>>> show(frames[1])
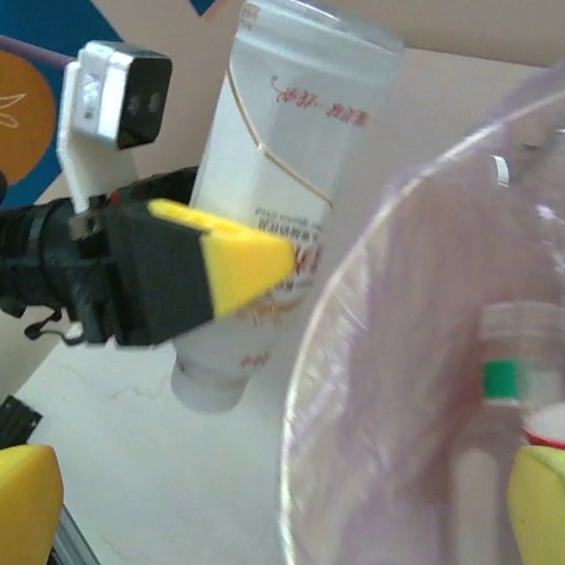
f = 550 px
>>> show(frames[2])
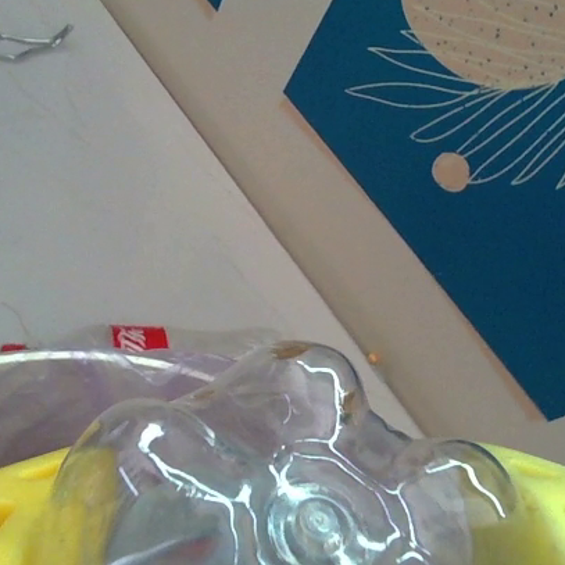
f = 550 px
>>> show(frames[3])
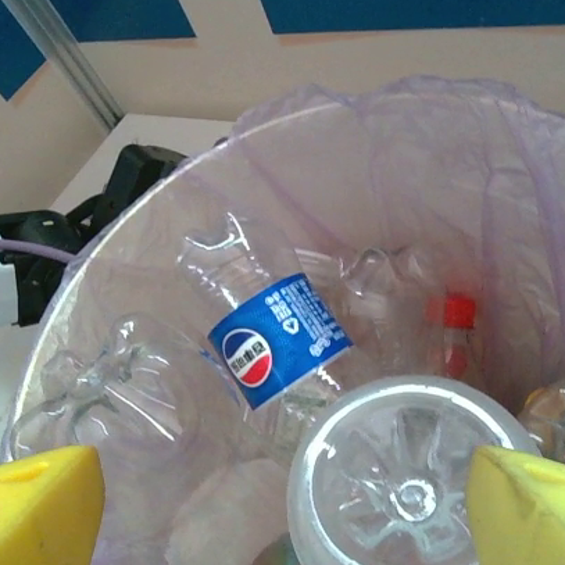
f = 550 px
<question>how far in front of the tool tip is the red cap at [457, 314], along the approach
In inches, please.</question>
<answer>8.6 inches</answer>
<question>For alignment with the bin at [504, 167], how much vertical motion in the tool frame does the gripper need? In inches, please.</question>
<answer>up by 0.2 inches</answer>
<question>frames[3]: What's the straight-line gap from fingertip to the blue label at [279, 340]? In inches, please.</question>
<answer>5.7 inches</answer>
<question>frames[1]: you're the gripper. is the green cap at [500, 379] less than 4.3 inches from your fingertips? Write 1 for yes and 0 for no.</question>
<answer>0</answer>
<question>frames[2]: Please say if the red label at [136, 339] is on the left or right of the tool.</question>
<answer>left</answer>
